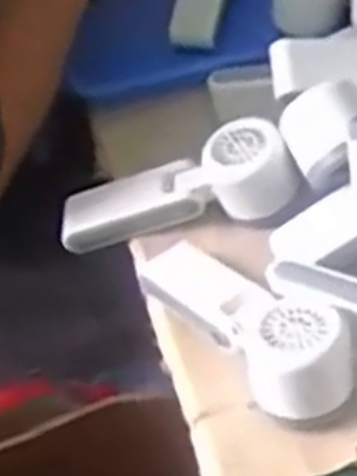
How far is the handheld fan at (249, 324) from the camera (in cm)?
56.6
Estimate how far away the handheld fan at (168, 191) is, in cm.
66.9
